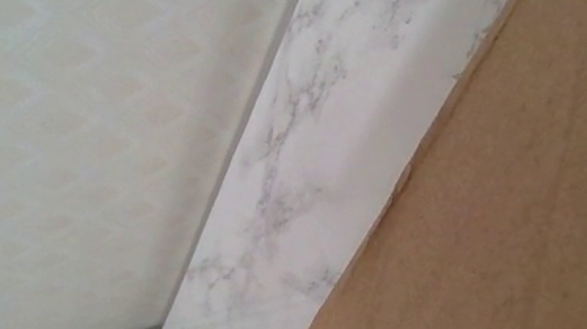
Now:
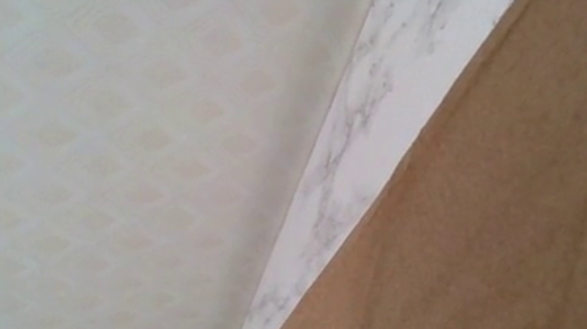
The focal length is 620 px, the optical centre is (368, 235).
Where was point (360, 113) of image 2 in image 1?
[306, 93]
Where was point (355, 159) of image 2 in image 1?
[304, 142]
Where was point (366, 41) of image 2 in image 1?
[308, 10]
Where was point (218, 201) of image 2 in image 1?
[144, 171]
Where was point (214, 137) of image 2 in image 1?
[133, 111]
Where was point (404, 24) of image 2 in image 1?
[357, 2]
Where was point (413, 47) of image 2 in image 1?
[371, 34]
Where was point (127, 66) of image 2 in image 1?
[21, 51]
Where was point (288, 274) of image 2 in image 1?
[230, 245]
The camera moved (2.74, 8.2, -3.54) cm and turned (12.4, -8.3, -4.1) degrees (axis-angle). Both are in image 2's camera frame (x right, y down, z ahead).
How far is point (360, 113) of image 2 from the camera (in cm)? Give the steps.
Match in image 1: (306, 93)
Lens distortion: small
Without the rotation = (306, 93) rotated by (-12.4, 8.3, 4.1) degrees = (402, 229)
Shift in y = 229 - 113 = 116 px
Pixels from centre = 229 - 235 = -6 px
Depth = (focal length * move down - pixels from centre * move ahead) / shift = (620 * 8.2 - (-6) * (-3.54)) / 116 = (5084 - 21.24) / 116 = 5062.76 / 116 = 43.6 cm
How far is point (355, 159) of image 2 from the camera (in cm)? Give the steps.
Match in image 1: (304, 142)
Lens distortion: small
Without the rotation = (304, 142) rotated by (-12.4, 8.3, 4.1) degrees = (396, 276)
Shift in y = 276 - 159 = 117 px
Pixels from centre = 276 - 235 = 41 px
Depth = (focal length * move down - pixels from centre * move ahead) / shift = (620 * 8.2 - 41 * (-3.54)) / 117 = (5084 - (-145.14)) / 117 = 5229.14 / 117 = 44.7 cm
